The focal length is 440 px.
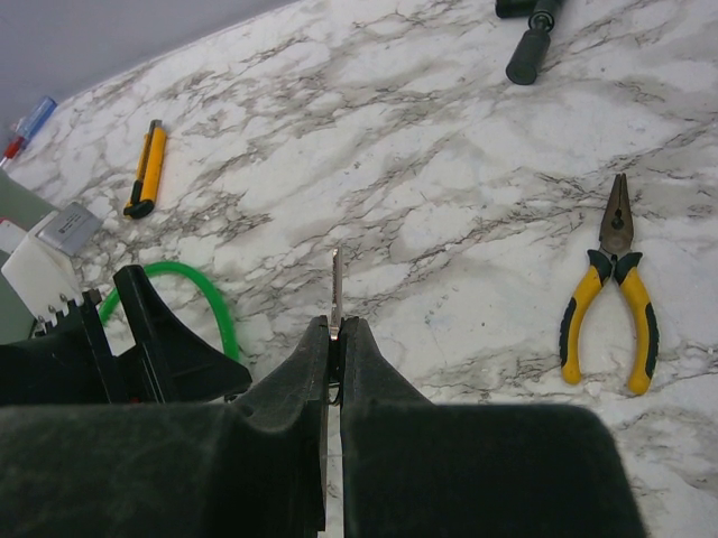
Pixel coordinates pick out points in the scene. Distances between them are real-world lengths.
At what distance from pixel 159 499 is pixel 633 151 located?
40.0 cm

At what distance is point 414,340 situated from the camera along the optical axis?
354mm

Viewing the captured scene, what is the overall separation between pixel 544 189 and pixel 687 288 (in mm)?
123

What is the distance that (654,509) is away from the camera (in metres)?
0.260

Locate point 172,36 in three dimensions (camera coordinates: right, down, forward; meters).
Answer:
(-0.282, -0.350, 0.644)

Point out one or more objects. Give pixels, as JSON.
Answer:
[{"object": "key", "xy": [337, 283]}]

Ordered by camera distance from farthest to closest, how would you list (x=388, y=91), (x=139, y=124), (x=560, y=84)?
1. (x=139, y=124)
2. (x=388, y=91)
3. (x=560, y=84)

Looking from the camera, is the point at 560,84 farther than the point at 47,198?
No

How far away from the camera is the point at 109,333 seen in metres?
0.490

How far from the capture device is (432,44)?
462 mm

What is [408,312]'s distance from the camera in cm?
36.4

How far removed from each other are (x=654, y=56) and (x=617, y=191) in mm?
134

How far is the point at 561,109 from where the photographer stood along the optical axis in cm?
37.8

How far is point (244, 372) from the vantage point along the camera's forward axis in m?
0.338

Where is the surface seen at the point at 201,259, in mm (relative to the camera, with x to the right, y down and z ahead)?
(-175, -14, 476)

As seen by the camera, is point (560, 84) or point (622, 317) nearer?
point (622, 317)

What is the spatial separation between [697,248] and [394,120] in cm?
28.1

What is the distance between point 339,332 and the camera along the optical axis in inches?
5.01
